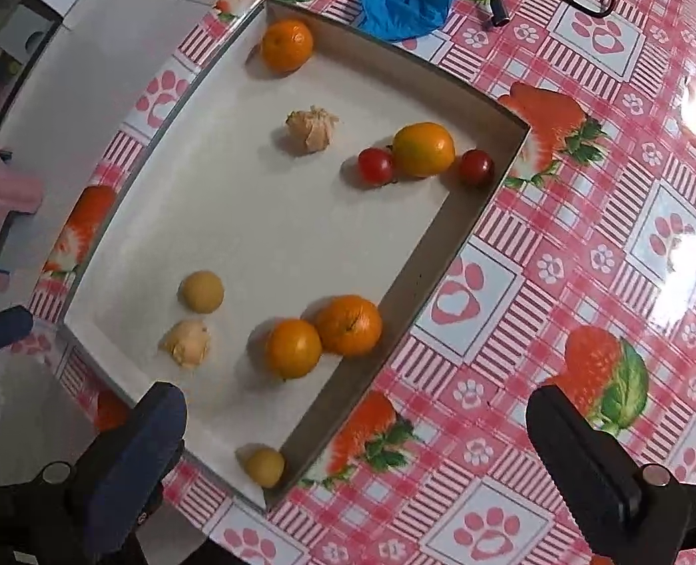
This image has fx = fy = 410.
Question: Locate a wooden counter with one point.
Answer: I don't see any wooden counter in this image.

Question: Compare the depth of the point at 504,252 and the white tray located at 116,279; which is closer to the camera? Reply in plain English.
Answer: Pretty sure it's the point at 504,252.

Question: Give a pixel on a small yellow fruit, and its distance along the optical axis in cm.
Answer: 264,466, 24.7 cm

